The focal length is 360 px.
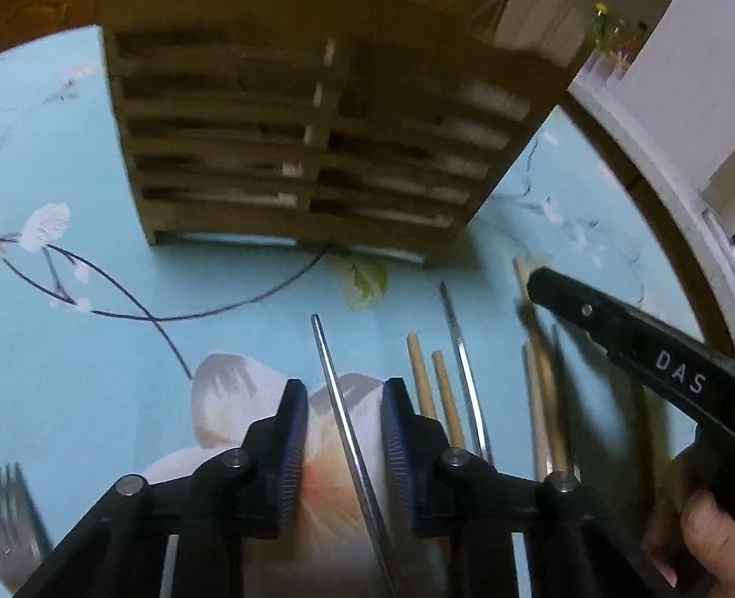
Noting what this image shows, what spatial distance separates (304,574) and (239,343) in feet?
0.28

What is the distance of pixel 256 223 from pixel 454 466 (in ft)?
0.33

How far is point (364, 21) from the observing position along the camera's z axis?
0.214ft

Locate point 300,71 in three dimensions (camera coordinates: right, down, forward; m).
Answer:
(-0.016, -0.057, 0.076)

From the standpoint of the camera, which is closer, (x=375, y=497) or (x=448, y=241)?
(x=375, y=497)

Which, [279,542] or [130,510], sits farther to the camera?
[279,542]

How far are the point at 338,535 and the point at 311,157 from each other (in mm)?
120

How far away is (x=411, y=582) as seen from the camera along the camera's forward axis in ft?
0.32

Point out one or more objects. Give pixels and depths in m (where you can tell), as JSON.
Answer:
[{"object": "fork", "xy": [9, 518]}, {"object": "metal chopstick", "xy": [337, 400], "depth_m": 0.124}, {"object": "slatted wooden utensil holder", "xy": [316, 132], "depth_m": 0.093}]

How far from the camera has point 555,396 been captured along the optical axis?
0.15 metres

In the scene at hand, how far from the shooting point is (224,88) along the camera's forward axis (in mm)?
75

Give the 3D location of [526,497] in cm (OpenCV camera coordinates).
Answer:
(3.9, 4.8, 7.2)

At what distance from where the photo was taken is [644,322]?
0.10 metres

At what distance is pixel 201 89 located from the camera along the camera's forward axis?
7.4cm

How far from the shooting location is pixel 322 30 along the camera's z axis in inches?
2.61

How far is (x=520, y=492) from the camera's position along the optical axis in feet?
0.24

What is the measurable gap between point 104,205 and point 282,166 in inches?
3.92

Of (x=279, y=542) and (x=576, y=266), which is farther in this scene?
(x=576, y=266)
